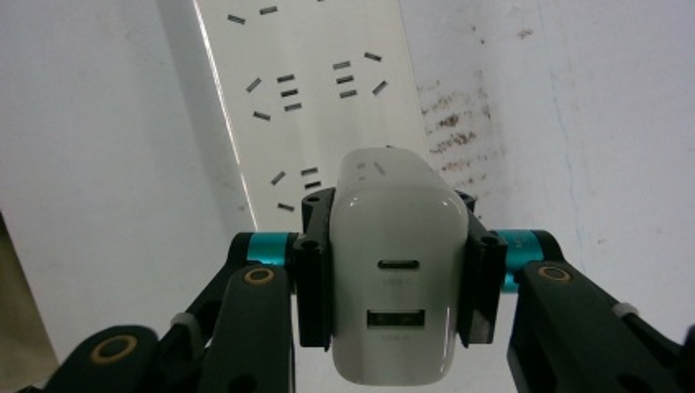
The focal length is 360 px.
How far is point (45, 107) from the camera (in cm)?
17.9
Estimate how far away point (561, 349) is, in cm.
5.4
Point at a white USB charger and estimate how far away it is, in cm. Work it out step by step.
Location: (397, 277)
Endpoints: (333, 266), (461, 266)
Size in the image = 461 - 333 = 128 px
True size ≈ 2.9 cm
Depth = focal length · true size / size in the image = 360 · 2.9 / 128 = 8.2 cm
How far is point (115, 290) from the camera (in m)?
0.19
